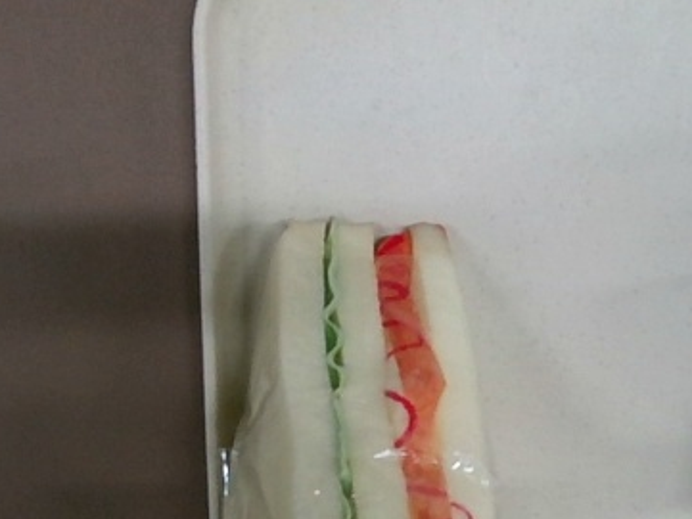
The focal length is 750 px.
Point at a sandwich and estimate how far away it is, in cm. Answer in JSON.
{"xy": [363, 518], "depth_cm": 15.8}
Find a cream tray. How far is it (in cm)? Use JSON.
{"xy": [612, 135], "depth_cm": 22.1}
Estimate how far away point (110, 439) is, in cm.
22.6
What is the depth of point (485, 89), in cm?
21.5
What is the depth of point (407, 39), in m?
0.210
